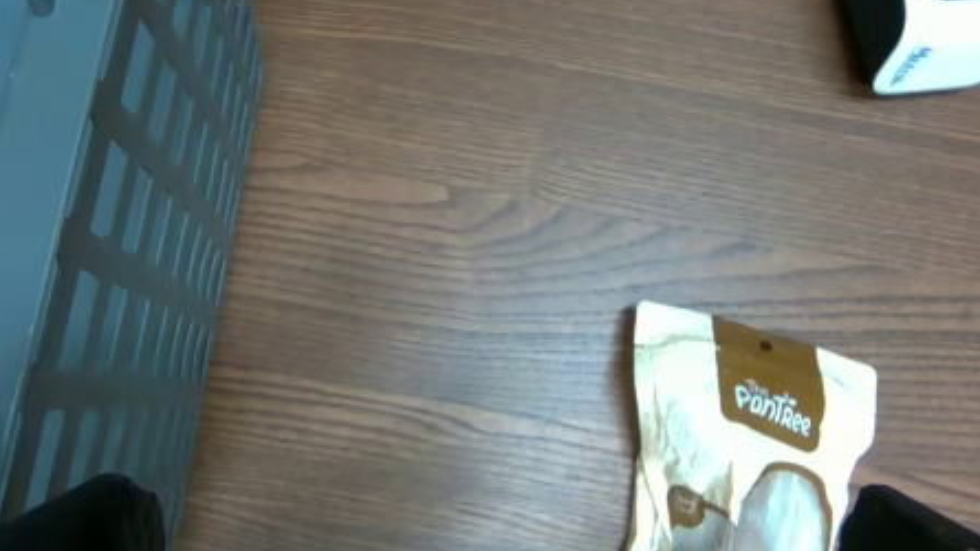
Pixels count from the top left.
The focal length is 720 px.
Prompt: Suppose a fan blew on the grey basket near column 38, row 159 from the side that faces away from the centre of the picture. Which way would it get pushed, left or right?
A: right B: left
Response: A

Prompt: If I tell the robot to shift its gripper rightward in the camera frame, will that help it reach the brown snack pouch near column 758, row 404?
A: yes B: no
Response: A

Prompt: As a diptych made by cutting this image in two, which panel omits the part of the grey basket near column 38, row 159, left or right?
A: right B: left
Response: A

